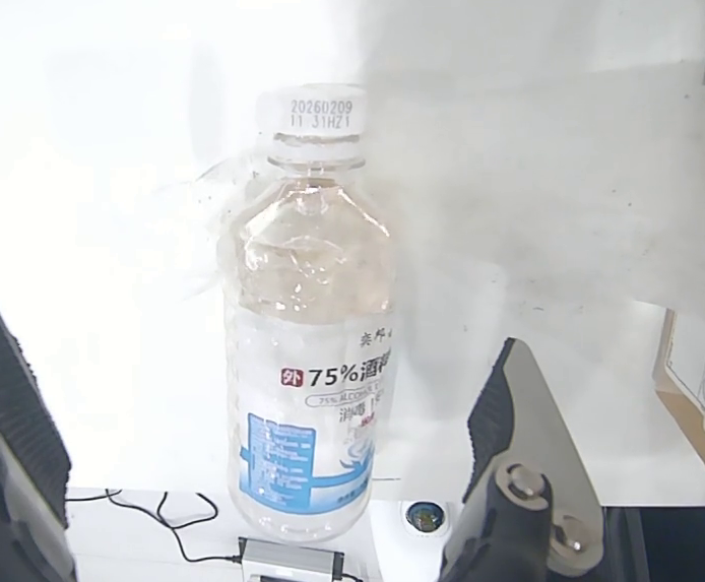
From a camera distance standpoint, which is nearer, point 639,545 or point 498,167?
point 498,167

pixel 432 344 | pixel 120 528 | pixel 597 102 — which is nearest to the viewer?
pixel 597 102

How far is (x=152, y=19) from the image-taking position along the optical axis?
0.546 feet

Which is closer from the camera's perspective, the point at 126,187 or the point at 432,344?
the point at 126,187

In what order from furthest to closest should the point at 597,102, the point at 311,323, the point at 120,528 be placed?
1. the point at 120,528
2. the point at 597,102
3. the point at 311,323

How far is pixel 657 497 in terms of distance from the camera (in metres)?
0.267

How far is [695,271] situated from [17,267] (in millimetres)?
289

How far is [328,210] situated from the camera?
16.1 cm

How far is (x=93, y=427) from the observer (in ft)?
0.866

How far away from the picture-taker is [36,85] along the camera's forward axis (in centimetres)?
17.6

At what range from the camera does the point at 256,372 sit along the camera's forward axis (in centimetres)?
16.8

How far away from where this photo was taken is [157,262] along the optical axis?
8.31 inches

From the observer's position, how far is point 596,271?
0.686 feet

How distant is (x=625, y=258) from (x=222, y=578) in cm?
144.8

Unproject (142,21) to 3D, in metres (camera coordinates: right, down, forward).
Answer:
(-0.074, -0.098, 0.167)

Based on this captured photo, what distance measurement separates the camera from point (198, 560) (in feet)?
4.195

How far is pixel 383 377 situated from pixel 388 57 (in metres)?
0.112

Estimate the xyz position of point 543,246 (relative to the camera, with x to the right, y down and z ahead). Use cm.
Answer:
(7.3, -1.7, 20.4)

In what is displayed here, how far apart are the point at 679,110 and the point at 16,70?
0.241 metres

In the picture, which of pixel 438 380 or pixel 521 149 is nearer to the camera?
pixel 521 149

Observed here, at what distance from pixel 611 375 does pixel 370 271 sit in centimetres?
13.4

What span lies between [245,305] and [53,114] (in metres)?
0.117

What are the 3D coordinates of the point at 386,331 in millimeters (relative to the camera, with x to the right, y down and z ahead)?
(12, 14, 174)
